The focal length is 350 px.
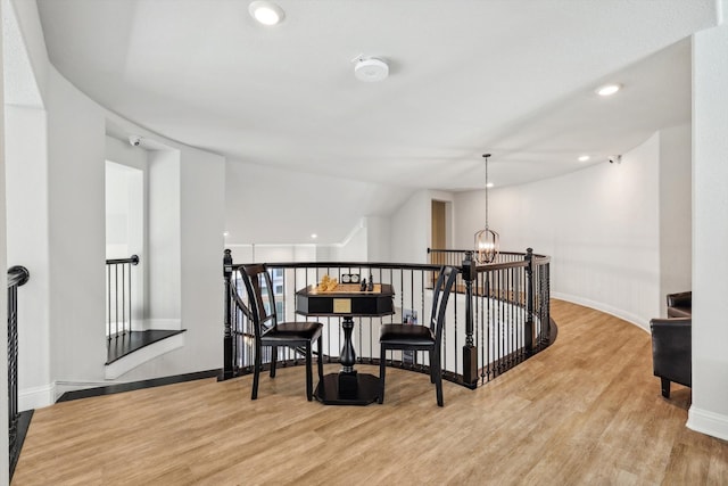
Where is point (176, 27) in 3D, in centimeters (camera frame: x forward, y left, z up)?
(220, 118, 136)

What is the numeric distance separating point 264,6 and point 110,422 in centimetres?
289

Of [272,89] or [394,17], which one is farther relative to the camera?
[272,89]

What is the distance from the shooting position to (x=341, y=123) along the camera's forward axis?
4035 mm

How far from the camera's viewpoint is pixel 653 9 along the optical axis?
208 centimetres

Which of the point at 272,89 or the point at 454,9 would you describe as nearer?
the point at 454,9

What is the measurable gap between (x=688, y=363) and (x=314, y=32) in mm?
3520

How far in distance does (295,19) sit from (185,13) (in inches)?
25.1

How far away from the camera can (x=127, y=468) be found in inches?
76.4

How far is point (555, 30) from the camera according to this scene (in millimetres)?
2234

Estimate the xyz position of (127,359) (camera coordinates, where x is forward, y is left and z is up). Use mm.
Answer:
(3719, 2524, -1241)

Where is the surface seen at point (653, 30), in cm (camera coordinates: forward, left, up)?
(227, -189, 139)

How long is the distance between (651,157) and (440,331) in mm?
4540

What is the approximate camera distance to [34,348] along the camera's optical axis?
265 cm

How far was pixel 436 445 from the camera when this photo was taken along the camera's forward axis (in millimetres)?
2139

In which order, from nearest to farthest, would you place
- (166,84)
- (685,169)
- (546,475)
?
(546,475) → (166,84) → (685,169)

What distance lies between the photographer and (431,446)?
213 centimetres

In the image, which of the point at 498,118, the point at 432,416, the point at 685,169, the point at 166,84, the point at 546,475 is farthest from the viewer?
the point at 685,169

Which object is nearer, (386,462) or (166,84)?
(386,462)

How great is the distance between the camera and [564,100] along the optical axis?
3369 millimetres

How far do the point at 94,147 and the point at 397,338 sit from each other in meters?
3.29

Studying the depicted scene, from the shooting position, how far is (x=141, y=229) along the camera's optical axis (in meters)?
4.58

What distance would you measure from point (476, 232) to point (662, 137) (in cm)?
521
